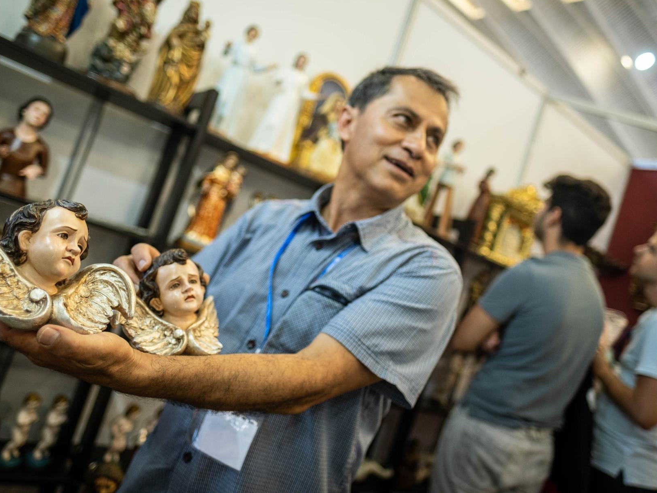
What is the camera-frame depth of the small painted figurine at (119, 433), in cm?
205.1
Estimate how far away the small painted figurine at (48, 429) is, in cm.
197.4
